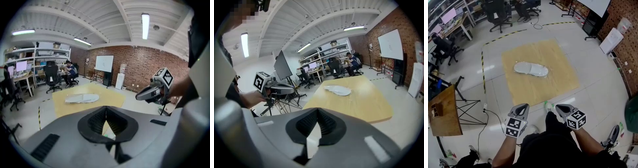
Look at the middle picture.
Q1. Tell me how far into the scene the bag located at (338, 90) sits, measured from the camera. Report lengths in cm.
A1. Depth: 42.7 cm.

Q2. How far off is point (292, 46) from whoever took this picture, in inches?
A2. 108.8 in from the camera.

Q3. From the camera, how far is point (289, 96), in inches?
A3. It's 80.7 in away.

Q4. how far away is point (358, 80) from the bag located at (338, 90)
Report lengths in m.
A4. That's roughly 0.295 m.

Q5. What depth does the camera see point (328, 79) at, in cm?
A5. Looks like 304.7 cm.

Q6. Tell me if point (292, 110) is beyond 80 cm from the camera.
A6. yes

